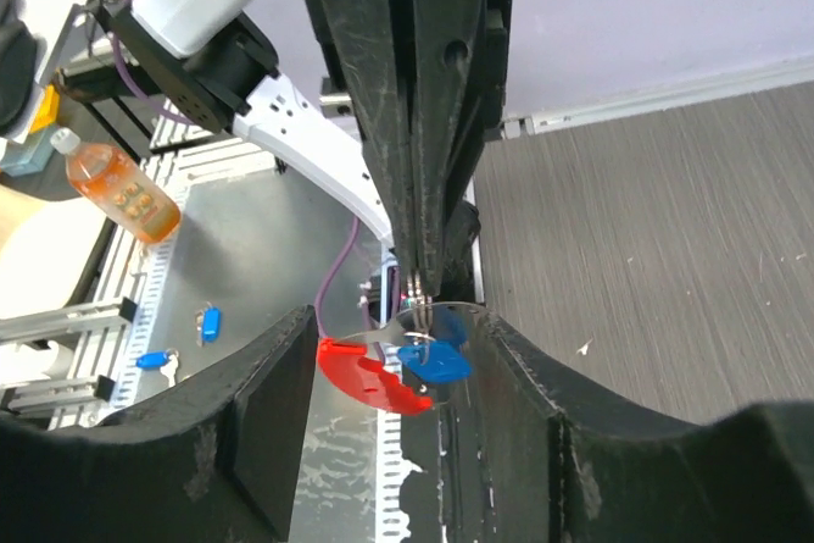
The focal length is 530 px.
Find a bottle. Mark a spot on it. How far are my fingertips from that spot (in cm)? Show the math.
Where the fingertips would meet: pixel (393, 320), depth ≈ 14.9 cm
Bottle: pixel (107, 177), depth ≈ 70.6 cm
Forward = object depth - fingertip depth = 70.6 - 14.9 = 55.7 cm
Right of the fingertips ≈ -39.7 cm
Down from the fingertips ≈ -12.5 cm
Total distance = √(forward² + right² + down²) = √(55.7² + (-39.7)² + (-12.5)²) = 69.5 cm
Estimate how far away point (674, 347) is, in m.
0.536
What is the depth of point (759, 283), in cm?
54.5
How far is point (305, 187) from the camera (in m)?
0.798
